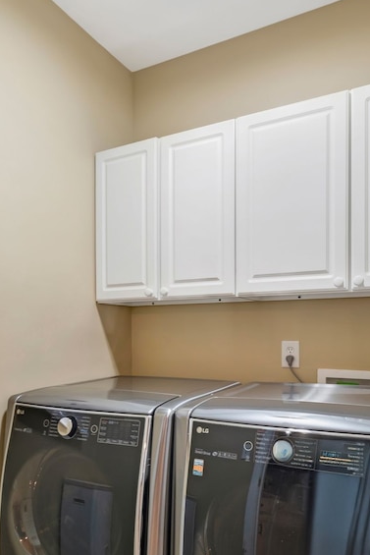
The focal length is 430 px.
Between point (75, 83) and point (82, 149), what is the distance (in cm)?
31

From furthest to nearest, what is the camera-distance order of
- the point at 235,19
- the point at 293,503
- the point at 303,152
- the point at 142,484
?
the point at 235,19 → the point at 303,152 → the point at 142,484 → the point at 293,503

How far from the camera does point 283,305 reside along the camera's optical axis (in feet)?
6.82

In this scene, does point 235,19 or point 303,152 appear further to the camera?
point 235,19

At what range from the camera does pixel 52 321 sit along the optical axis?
6.41 feet

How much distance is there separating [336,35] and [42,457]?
221cm

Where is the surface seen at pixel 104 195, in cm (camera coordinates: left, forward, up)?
(41, 227, 40)

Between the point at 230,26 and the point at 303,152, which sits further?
the point at 230,26

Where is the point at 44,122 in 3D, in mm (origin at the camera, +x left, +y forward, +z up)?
(627, 2038, 675)

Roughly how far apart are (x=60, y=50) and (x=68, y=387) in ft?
5.13

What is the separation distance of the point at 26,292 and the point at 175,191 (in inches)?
32.1

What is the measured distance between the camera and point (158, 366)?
2368mm

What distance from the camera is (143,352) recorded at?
95.8 inches

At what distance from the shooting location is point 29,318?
1.84 m

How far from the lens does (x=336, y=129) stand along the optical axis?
1757 mm

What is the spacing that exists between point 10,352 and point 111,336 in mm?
667

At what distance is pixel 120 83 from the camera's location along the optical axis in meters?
2.57

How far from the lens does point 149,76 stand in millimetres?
2625

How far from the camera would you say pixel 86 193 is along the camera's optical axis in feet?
7.37

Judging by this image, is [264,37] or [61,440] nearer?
[61,440]

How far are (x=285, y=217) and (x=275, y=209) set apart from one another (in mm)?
56

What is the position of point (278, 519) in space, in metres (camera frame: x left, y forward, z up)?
(-0.25, 1.07, -0.65)

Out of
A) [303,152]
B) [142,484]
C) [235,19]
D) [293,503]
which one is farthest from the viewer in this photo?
[235,19]
